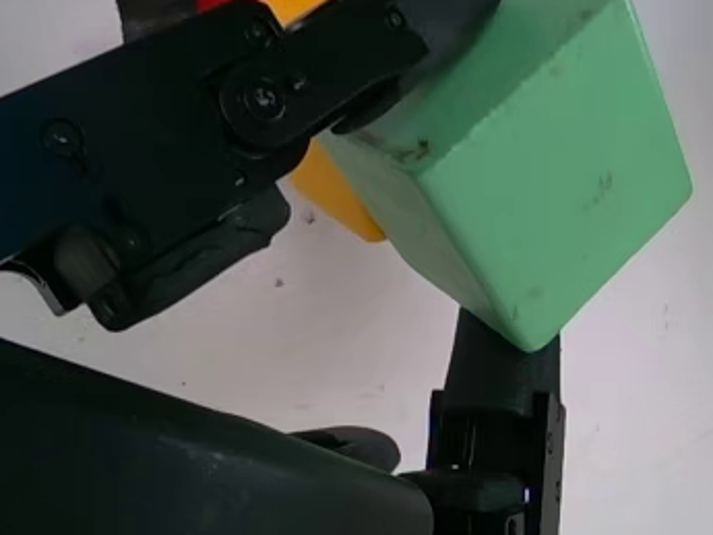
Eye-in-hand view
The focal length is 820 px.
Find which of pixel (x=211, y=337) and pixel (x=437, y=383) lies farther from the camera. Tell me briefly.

Pixel (x=437, y=383), by depth.

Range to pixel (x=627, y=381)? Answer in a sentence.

It's roughly 410 millimeters from the lens.

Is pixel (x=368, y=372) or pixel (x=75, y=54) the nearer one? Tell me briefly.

Pixel (x=75, y=54).

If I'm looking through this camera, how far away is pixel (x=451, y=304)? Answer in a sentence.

Pixel (x=451, y=304) sits about 332 millimeters away.

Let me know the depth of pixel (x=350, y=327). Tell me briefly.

Depth: 312 millimeters.

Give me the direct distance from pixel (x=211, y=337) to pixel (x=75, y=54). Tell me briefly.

Around 105 millimeters.

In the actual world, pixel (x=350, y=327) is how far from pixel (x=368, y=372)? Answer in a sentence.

The distance is about 25 millimeters.

